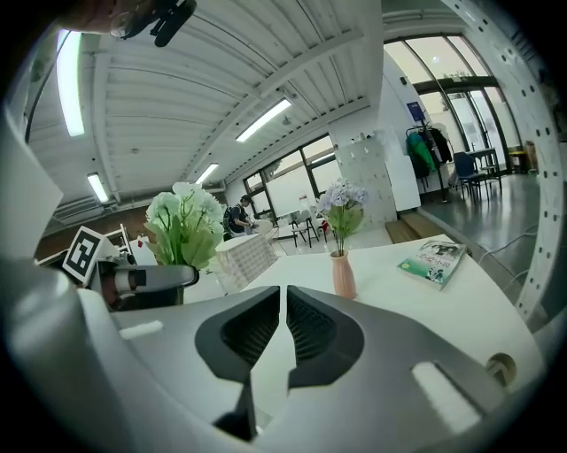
### How far back from the lens is the purple flowers seen at (x=340, y=201)?
Approx. 0.26 m.

### In this picture, how far from the camera is the surface at (x=340, y=258)?
Approx. 0.30 m.

### Judging by depth only, is the surface at (x=390, y=210) nearer to the viewer than the surface at (x=252, y=259)? Return a boolean.
False

### What is the Euclidean distance between the surface at (x=259, y=184) and the purple flowers seen at (x=340, y=201)?
Approx. 4.17 m.

### How far is the surface at (x=312, y=250) from me, looking through this camera?
Approx. 2.65 m.

### Figure out the depth difference between the surface at (x=343, y=133) and the closer surface at (x=283, y=268)
Approx. 2.03 m.

